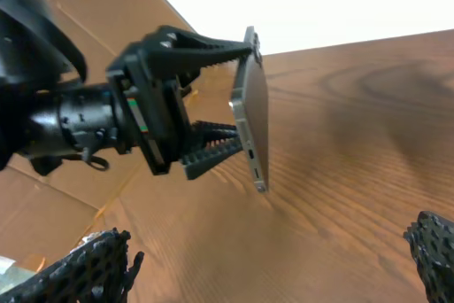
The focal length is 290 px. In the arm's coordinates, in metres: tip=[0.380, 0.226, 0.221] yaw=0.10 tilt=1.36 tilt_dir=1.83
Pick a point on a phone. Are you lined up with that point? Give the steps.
Phone: pixel (250, 96)
Going straight down, the gripper lands: below the image
Offset right in the image ≈ -0.008 m
Offset up in the image ≈ 0.108 m
Image right, in the arm's axes = (cos(yaw), sin(yaw)) = (cos(0.10), sin(0.10)) = (0.995, 0.100)
Image up, in the arm's axes = (-sin(yaw), cos(yaw)) = (-0.100, 0.995)
Move = offset right * image right + offset up * image up = -0.008 * (0.995, 0.100) + 0.108 * (-0.100, 0.995) = (-0.019, 0.107) m
New position = tip + move = (0.380, 0.226) + (-0.019, 0.107) = (0.361, 0.333) m
Distance to move = sqrt((-0.019)^2 + 0.107^2) = 0.109 m
Lined up (within 0.02 m)? 0.109 >= 0.02, so no
